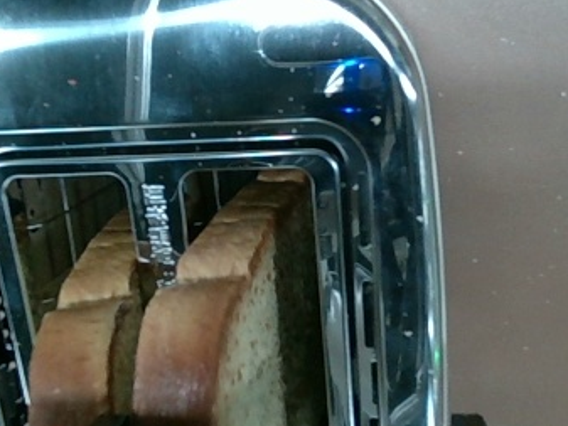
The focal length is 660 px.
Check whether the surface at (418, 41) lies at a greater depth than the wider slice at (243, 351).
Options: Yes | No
Yes
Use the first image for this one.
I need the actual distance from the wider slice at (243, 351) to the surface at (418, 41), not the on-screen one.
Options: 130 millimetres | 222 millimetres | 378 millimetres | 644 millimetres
222 millimetres
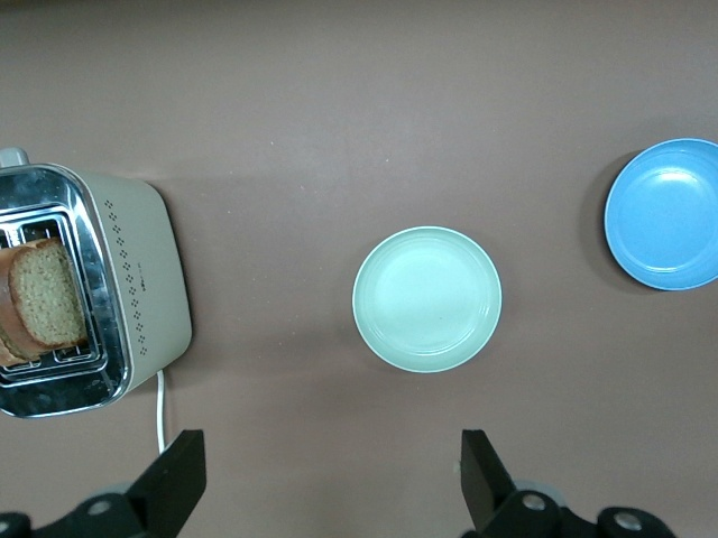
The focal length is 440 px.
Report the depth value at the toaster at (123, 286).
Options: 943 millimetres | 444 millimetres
444 millimetres
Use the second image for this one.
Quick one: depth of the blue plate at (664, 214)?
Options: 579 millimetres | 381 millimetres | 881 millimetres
579 millimetres
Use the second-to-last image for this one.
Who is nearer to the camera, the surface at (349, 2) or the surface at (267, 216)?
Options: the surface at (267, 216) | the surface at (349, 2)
the surface at (349, 2)
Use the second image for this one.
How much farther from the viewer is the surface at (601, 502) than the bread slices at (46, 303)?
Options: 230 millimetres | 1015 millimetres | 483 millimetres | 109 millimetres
230 millimetres
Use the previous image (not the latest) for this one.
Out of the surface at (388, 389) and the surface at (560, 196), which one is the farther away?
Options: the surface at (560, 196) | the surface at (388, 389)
the surface at (560, 196)
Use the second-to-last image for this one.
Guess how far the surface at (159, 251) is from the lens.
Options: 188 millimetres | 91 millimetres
188 millimetres
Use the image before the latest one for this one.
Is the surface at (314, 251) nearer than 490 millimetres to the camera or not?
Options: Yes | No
Yes
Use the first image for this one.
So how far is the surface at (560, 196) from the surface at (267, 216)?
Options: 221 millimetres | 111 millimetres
221 millimetres
